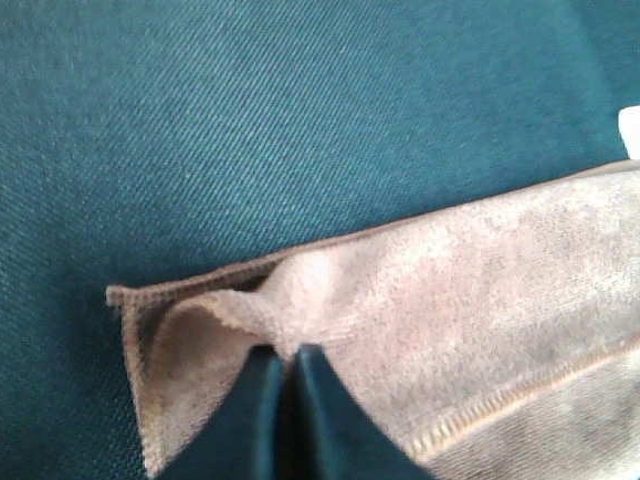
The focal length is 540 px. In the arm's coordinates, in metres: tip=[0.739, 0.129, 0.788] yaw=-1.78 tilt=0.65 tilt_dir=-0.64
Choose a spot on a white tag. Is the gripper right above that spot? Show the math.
White tag: at (631, 131)
Going straight down, the gripper lands at: (221, 375)
Gap right in the image ≈ 0.204 m
Gap up in the image ≈ 0.119 m
Image right, in the arm's axes = (cos(yaw), sin(yaw)) = (cos(-1.78), sin(-1.78)) = (-0.208, -0.978)
Image up, in the arm's axes = (-sin(yaw), cos(yaw)) = (0.978, -0.208)
Move = gap right · image right + gap up · image up = 0.204 · (-0.208, -0.978) + 0.119 · (0.978, -0.208) = (0.074, -0.224) m
Goal = tip + move = (0.739, 0.129) + (0.074, -0.224) = (0.813, -0.095) m
Length of the move = √(0.074² + (-0.224)²) = 0.236 m
Lined up (within 0.02 m)? 0.236 ≥ 0.02, so no
